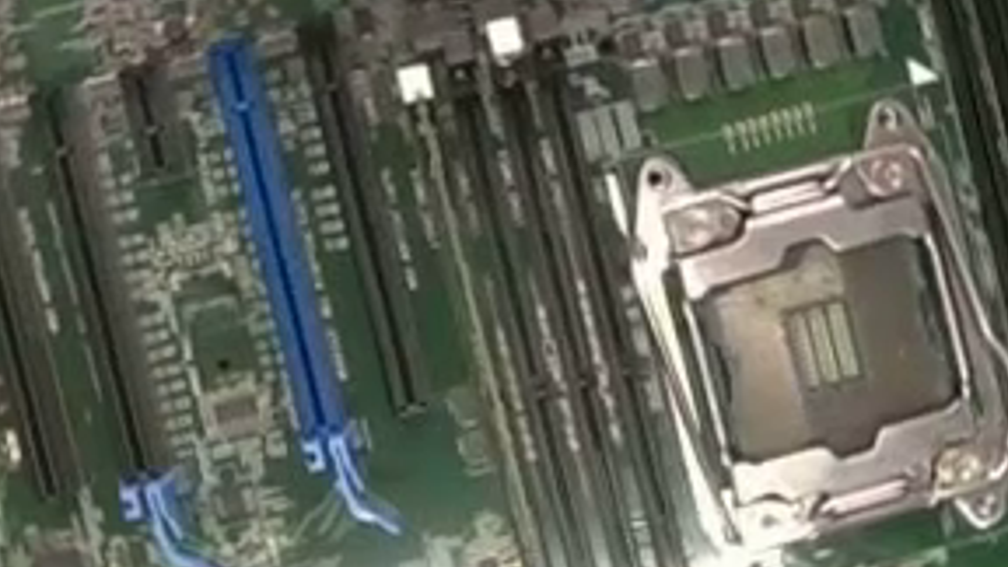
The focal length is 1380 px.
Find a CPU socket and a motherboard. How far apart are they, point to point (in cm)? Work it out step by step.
CPU socket: pixel (845, 386), depth ≈ 32.1 cm
Motherboard: pixel (365, 236), depth ≈ 30.9 cm
Offset in the image plane ≈ 11.6 cm
Depth offset = 32.1 - 30.9 = 1.2 cm
Total distance = √(offset in the image plane² + depth offset²) = √(11.6² + 1.2²) = 11.7 cm
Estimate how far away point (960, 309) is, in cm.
32.4
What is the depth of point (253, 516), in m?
0.32
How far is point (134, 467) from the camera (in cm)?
30.7
